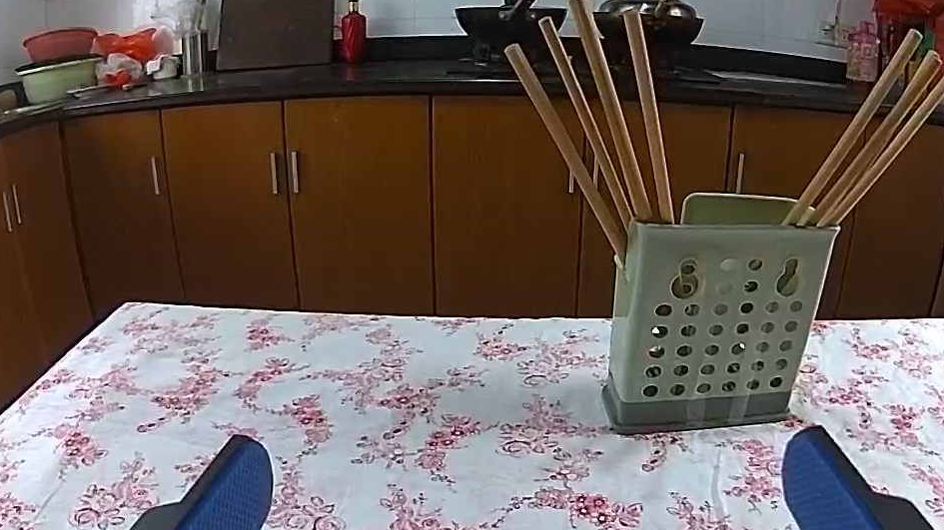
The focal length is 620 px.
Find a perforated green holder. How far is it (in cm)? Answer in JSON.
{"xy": [716, 293], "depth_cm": 35.5}
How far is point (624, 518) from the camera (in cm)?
31.2
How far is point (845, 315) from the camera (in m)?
1.705
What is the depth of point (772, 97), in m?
1.471
